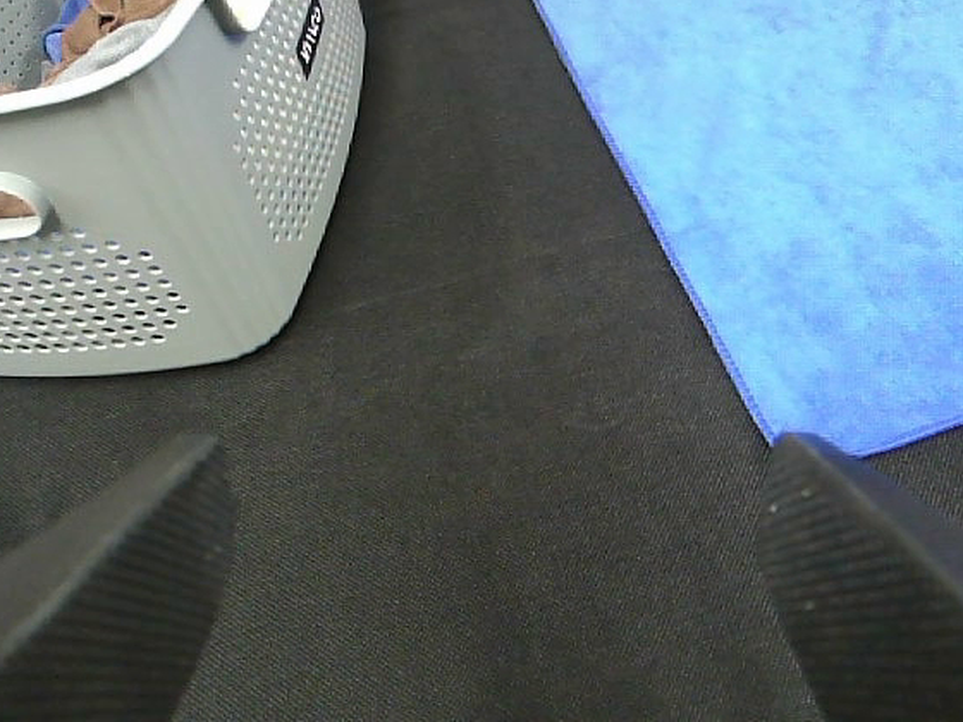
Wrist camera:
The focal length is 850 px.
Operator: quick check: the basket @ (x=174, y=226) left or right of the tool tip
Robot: left
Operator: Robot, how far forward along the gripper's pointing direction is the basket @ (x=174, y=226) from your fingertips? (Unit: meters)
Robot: about 0.256 m
